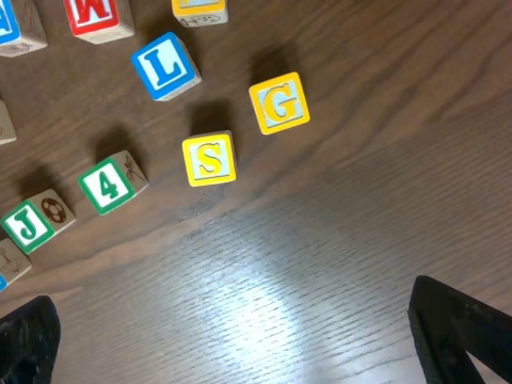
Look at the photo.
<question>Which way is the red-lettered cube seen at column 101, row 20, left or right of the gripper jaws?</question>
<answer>left</answer>
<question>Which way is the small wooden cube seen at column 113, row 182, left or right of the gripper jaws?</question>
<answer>left</answer>
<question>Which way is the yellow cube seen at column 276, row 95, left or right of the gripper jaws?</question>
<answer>right</answer>
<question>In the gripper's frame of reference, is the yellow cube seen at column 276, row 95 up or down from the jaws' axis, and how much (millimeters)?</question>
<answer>37 up</answer>
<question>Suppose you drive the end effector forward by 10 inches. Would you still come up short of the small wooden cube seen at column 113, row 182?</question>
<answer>nope</answer>
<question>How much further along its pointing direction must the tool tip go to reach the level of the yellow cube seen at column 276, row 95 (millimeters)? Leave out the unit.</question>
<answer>137</answer>
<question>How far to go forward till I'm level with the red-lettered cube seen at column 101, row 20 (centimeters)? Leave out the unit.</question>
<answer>15.1</answer>
